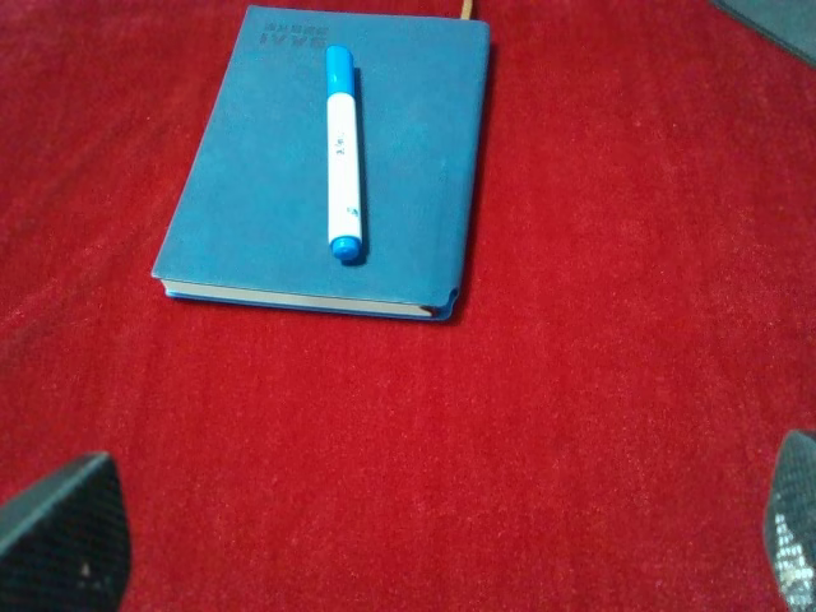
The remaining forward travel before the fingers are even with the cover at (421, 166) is 31.1 cm.
